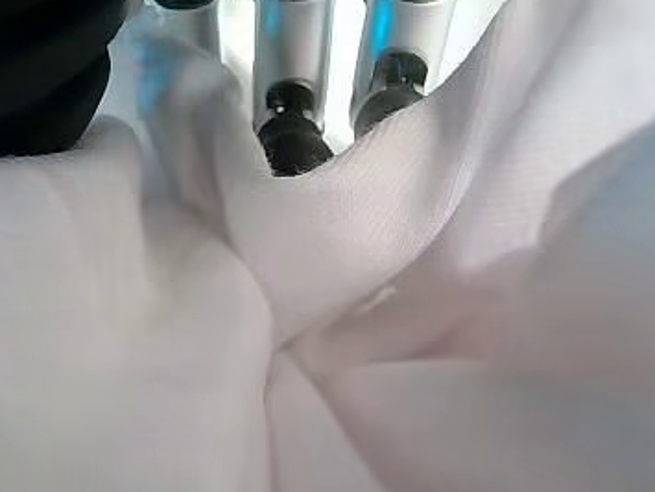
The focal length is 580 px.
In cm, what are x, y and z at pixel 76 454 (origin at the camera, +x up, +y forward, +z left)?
(-2.2, 5.7, 2.6)

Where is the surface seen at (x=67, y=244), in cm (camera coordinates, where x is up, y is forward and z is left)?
(0.0, 6.2, 2.9)

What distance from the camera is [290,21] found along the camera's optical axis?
0.454 feet

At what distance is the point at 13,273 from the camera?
5.6 centimetres

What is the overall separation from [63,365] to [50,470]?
0.42 inches

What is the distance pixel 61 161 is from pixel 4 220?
1.7 cm

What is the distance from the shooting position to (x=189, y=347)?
0.251ft

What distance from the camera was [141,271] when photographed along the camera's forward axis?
0.252 ft

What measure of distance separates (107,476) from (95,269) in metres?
0.02

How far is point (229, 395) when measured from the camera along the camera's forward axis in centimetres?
7.5

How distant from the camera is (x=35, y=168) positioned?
0.07m

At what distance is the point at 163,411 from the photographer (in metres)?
0.07

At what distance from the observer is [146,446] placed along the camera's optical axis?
6.2 cm

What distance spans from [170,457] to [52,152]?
45 millimetres

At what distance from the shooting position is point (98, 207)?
0.226ft

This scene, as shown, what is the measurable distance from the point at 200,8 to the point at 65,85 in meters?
0.06

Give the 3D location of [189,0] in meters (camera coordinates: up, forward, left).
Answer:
(0.054, 0.122, 0.030)
